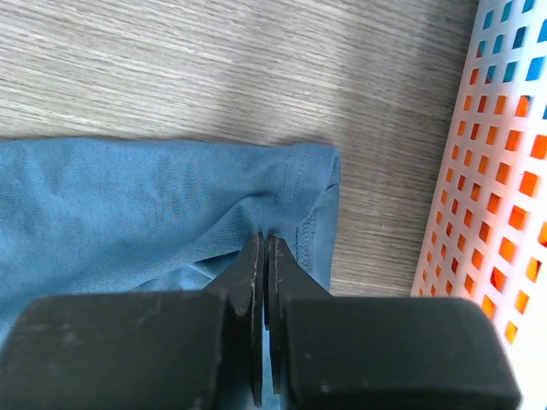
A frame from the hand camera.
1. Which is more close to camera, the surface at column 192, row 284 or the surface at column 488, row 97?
It's the surface at column 488, row 97.
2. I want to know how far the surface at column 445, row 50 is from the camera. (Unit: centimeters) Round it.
The camera is 16 centimetres from the surface at column 445, row 50.
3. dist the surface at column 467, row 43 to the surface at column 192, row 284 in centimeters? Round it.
Somewhere around 18 centimetres.
